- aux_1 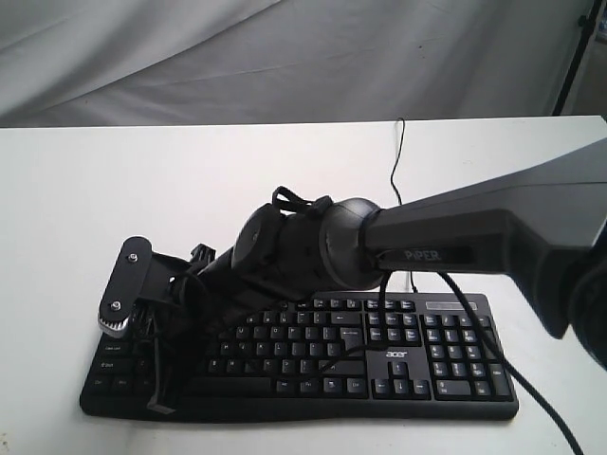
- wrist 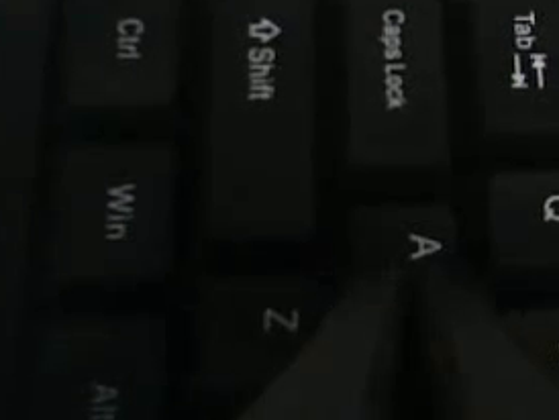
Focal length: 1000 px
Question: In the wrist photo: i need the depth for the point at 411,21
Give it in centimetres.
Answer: 14.1

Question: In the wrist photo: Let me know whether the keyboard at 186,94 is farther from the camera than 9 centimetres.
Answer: Yes.

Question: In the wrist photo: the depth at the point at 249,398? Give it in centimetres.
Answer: 12.9

